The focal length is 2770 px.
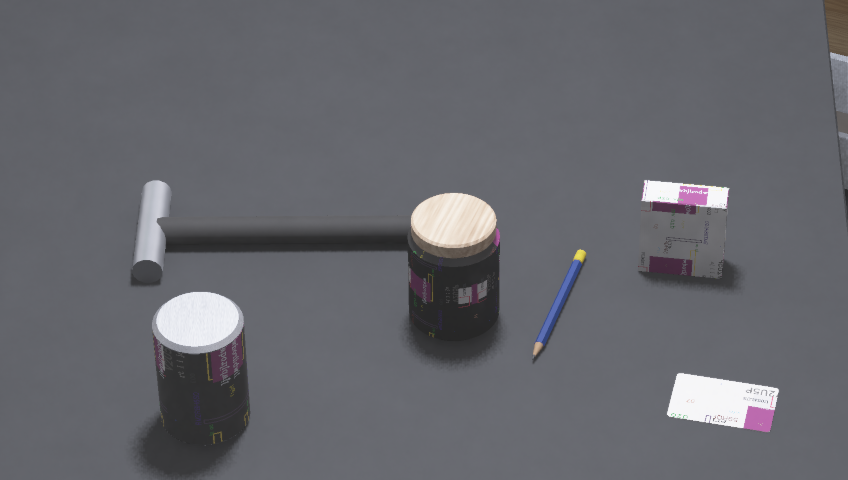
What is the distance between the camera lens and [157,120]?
8.568ft

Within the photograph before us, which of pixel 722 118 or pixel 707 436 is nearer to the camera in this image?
pixel 707 436

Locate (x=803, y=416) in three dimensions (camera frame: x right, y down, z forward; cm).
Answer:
(31.4, 14.6, 229.6)

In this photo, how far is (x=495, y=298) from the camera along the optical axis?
236.2 cm

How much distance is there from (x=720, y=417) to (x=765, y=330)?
11.8cm

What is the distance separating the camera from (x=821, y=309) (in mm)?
2397

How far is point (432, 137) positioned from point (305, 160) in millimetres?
122

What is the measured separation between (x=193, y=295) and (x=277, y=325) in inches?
5.97

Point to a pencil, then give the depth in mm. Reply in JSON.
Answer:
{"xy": [559, 302], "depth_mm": 2395}

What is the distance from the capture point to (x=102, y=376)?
234.2 cm

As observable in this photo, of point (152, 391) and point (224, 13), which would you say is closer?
point (152, 391)

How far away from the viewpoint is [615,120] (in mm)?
2604

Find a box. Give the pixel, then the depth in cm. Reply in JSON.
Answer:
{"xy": [683, 229], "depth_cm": 239.9}

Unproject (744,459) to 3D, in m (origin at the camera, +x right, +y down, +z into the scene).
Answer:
(0.261, 0.179, 2.258)

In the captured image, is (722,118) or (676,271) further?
(722,118)

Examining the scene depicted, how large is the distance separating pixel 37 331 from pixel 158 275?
0.12 m

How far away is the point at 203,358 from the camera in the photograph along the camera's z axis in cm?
221.0

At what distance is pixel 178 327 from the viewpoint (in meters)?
2.22

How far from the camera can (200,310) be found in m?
2.24
